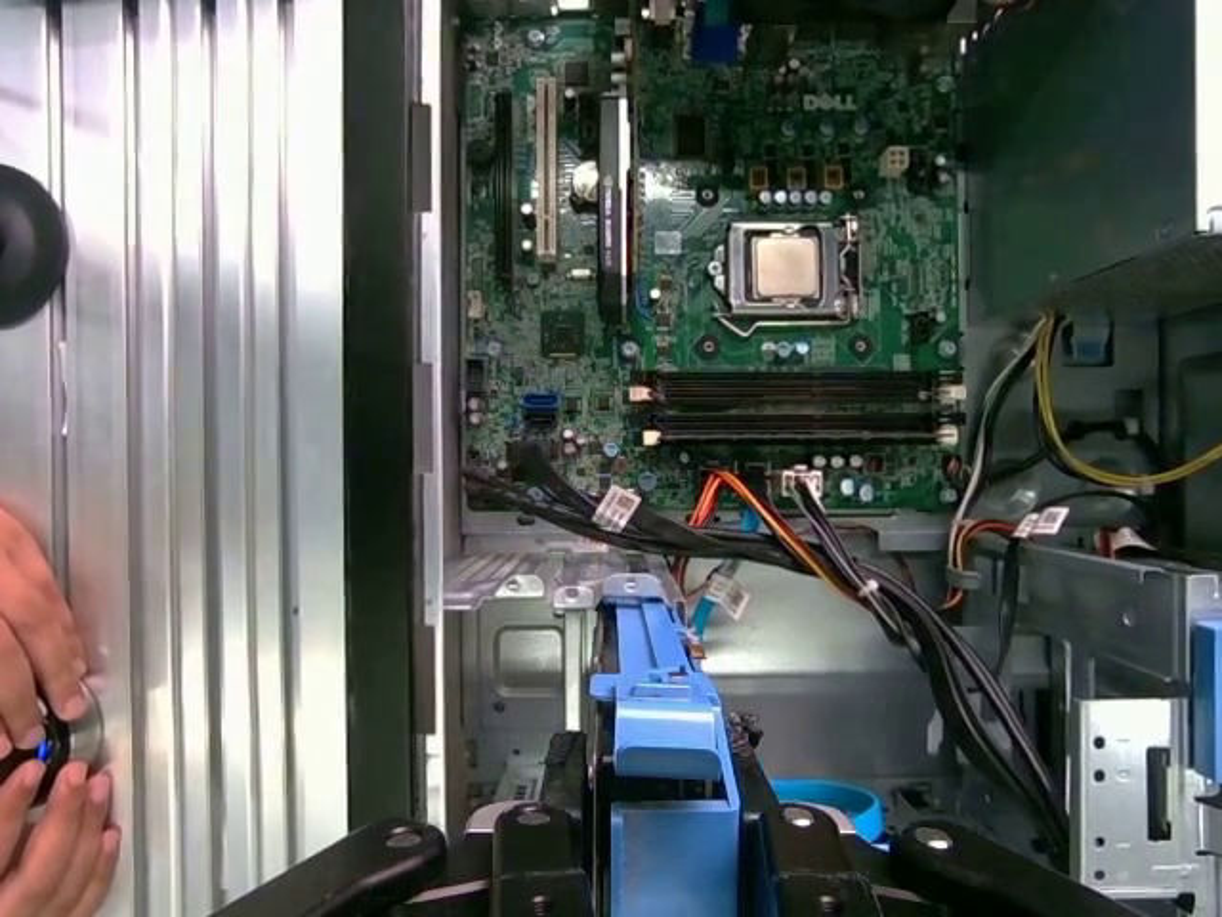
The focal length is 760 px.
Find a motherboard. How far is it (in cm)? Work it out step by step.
Location: (711, 228)
Endpoints: (465, 265), (958, 262)
Span in pixels = √((958 - 465)² + (265 - 262)²) = 493 px
True span ≈ 24.3 cm
Distance = focal length × true span / span in pixels = 760 × 24.3 / 493 = 37.5 cm
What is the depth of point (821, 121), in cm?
37.0
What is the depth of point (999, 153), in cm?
34.9
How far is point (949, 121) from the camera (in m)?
0.373
